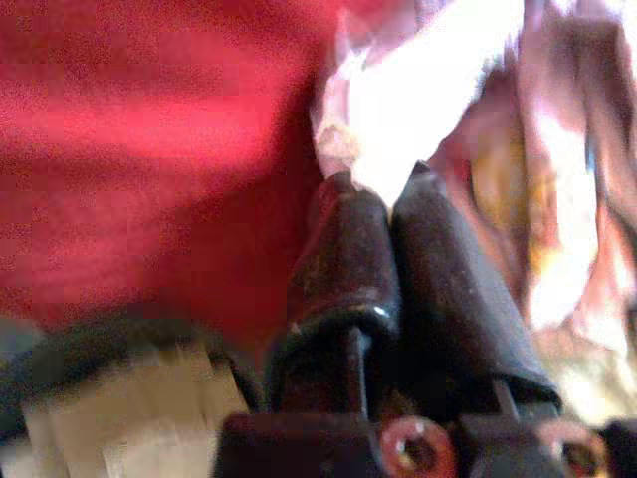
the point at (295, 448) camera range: 0.052 m
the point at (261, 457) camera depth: 0.051 m
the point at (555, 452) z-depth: 0.058 m
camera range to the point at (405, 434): 0.060 m
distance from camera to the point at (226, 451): 0.052 m
